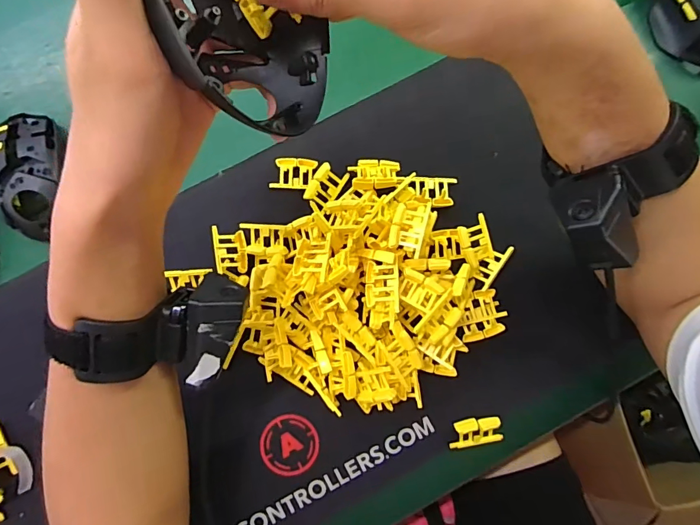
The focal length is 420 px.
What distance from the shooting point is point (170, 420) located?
27.1cm

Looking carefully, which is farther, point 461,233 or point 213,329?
point 461,233

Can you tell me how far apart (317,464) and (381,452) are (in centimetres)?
5.3

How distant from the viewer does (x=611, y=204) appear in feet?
0.66

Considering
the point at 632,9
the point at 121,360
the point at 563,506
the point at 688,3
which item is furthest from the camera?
the point at 563,506

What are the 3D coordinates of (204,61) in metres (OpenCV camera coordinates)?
(-0.065, -0.090, 0.189)

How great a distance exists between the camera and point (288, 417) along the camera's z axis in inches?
13.73

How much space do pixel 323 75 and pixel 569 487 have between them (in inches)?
23.61

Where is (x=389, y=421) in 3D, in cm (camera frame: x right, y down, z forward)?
(3.3, 13.2, 35.0)

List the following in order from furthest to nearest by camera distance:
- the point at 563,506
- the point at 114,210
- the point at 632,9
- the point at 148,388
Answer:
the point at 563,506 → the point at 632,9 → the point at 148,388 → the point at 114,210

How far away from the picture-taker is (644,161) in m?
0.22

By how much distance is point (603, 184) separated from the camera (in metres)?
0.21

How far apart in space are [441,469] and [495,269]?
0.560 feet

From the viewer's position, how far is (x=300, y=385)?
0.34m

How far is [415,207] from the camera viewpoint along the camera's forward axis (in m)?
0.33

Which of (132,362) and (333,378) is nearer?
(132,362)

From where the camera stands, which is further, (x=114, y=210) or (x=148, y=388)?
(x=148, y=388)

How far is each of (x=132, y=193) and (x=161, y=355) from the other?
0.10 m

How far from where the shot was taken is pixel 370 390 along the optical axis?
33.1 centimetres

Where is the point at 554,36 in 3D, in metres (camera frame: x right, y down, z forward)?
(0.083, -0.092, 0.171)

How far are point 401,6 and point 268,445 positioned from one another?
32.1cm

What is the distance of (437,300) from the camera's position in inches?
12.79

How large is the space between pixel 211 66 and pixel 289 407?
262 millimetres
